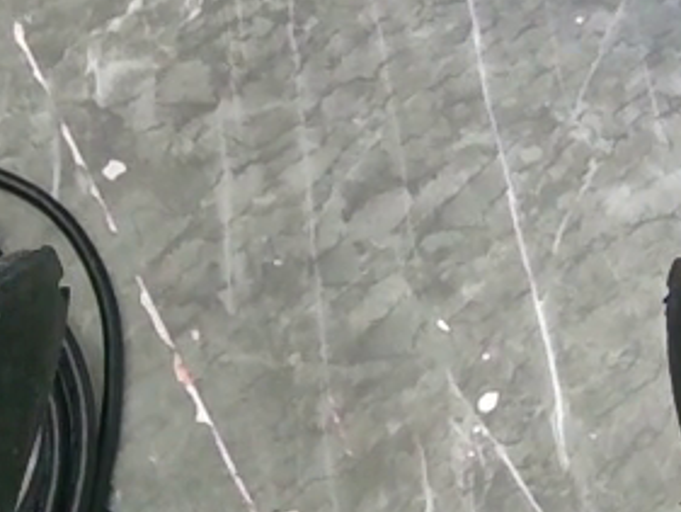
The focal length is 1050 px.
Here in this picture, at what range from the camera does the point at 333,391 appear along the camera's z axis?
333 millimetres

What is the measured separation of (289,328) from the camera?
1.105 feet

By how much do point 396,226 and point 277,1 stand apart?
0.320 ft

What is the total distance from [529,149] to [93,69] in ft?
0.53

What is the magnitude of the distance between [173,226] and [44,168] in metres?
0.04

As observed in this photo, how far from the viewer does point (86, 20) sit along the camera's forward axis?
0.36m

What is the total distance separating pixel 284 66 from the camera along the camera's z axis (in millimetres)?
375

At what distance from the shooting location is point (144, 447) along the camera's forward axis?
0.31 metres

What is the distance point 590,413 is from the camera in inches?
13.91

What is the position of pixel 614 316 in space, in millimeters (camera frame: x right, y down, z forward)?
(98, 21, 371)

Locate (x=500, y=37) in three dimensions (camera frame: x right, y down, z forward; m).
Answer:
(0.064, -0.087, 0.408)

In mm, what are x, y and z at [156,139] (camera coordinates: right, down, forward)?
(-61, -39, 350)

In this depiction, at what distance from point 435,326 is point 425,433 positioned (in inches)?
1.42

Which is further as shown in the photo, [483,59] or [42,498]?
[483,59]

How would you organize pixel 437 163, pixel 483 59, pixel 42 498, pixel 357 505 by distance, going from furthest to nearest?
pixel 483 59
pixel 437 163
pixel 357 505
pixel 42 498

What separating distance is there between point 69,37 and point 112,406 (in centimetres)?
12.9

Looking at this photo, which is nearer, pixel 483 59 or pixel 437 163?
pixel 437 163

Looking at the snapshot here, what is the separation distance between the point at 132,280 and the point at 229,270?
0.03m

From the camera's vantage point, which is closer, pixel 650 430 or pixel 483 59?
pixel 650 430

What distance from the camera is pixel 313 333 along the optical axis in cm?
33.8

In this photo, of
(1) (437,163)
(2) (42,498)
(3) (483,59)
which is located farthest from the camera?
(3) (483,59)

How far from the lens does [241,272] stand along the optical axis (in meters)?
0.34

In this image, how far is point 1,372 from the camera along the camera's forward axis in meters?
0.13
